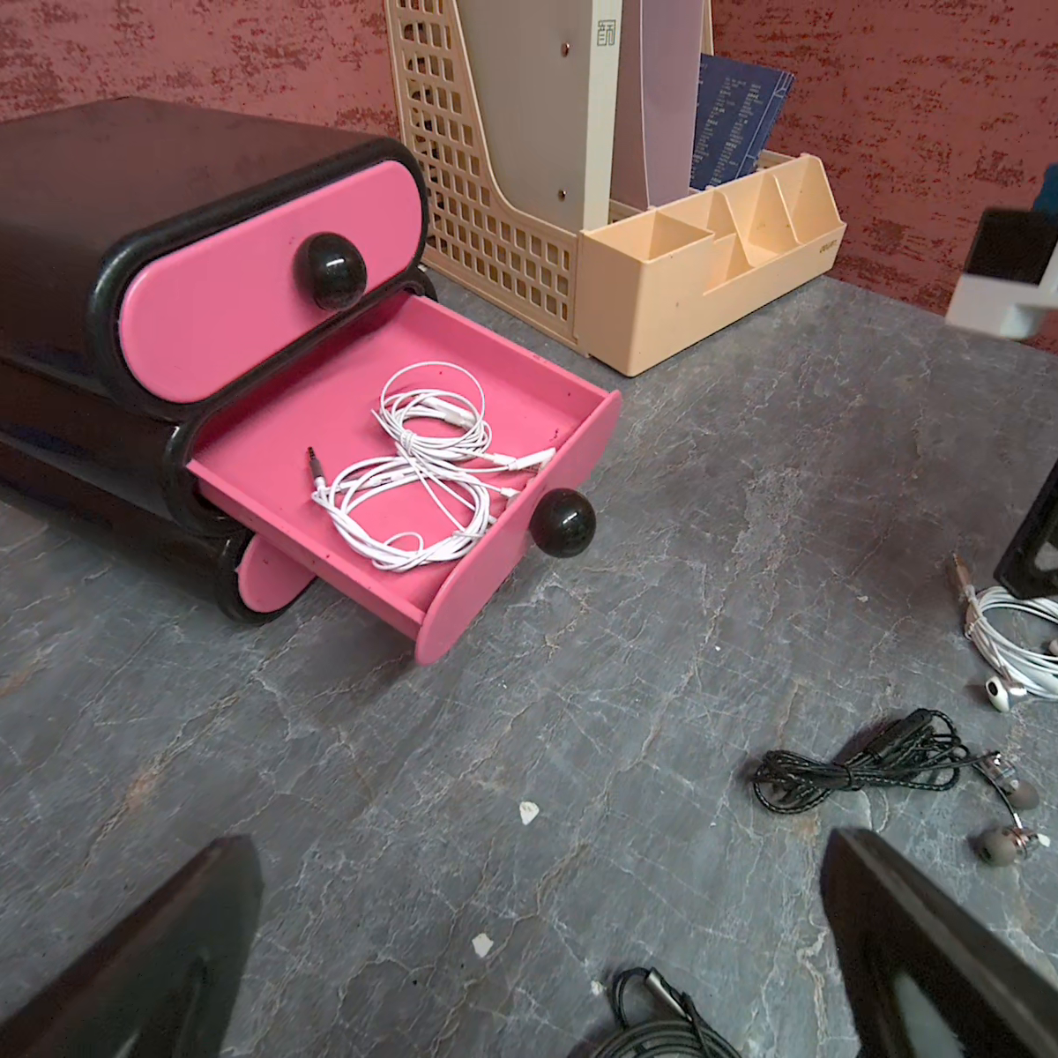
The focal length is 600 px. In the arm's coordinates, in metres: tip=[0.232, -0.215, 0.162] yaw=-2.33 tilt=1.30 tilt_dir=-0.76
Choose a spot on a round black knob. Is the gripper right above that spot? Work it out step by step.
Round black knob: at (328, 258)
Where the gripper would land: (536, 1050)
Offset right in the image: about -0.090 m
Offset up in the image: about 0.221 m
Image right, in the arm's axes = (cos(yaw), sin(yaw)) = (cos(-2.33), sin(-2.33)) = (-0.688, -0.725)
Image up, in the arm's axes = (-sin(yaw), cos(yaw)) = (0.725, -0.688)
Move = offset right * image right + offset up * image up = -0.090 * (-0.688, -0.725) + 0.221 * (0.725, -0.688) = (0.222, -0.087) m
Target = tip + move = (0.232, -0.215) + (0.222, -0.087) = (0.454, -0.302) m
Length of the move = sqrt(0.222^2 + (-0.087)^2) = 0.238 m
Lined up (within 0.02 m)? 0.238 >= 0.02, so no
